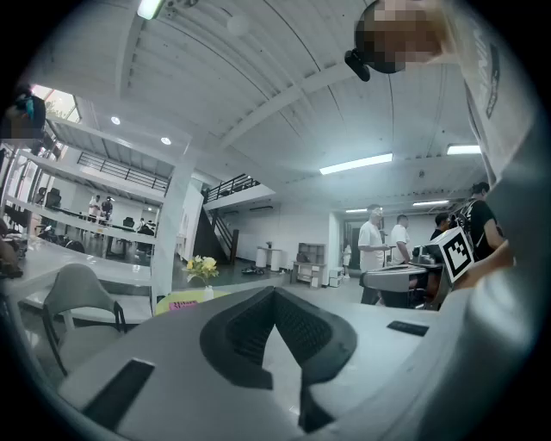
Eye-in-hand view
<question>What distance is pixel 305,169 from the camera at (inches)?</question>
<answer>112 in</answer>
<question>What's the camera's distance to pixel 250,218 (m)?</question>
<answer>5.90 m</answer>
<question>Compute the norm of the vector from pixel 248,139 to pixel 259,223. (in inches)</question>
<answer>150 in</answer>
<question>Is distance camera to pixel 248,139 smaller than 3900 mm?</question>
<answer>Yes</answer>
